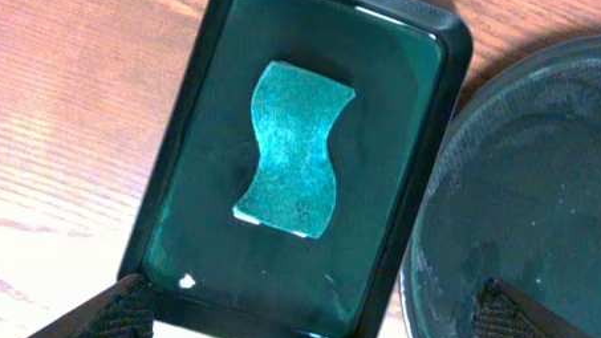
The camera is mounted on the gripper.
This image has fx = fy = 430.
1. distance from the round tray located at (589, 200) to the surface at (133, 169)? No need to be exact.
~37cm
2. Find the depth of the round tray located at (589, 200). No need to be exact.
~35cm
3. Depth reading at the surface at (219, 170)? No need to be exact.
~33cm
4. Find the depth of the surface at (388, 108). No need to be exact.
~34cm
5. How far back from the lens is the surface at (198, 215)? No need to be exact.
~33cm
6. Estimate how far from the lens the surface at (133, 169) is. No need to be exact.
~33cm
7. Quick check: how far is the surface at (198, 215) from the surface at (35, 165)? No need to be exact.
~13cm
